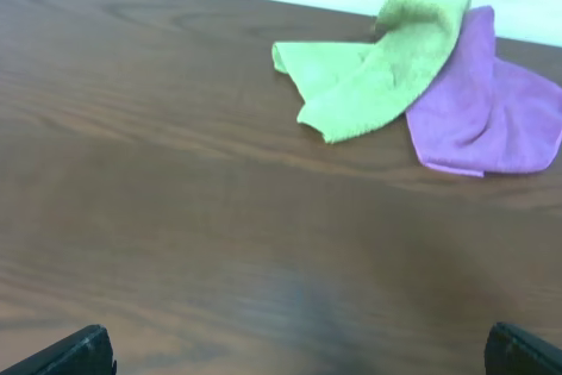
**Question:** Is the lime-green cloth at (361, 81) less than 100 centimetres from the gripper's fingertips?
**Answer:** Yes.

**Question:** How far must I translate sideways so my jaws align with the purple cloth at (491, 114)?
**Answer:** 21.1 centimetres to the right.

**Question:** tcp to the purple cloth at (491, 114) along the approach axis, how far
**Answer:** About 35.1 centimetres.

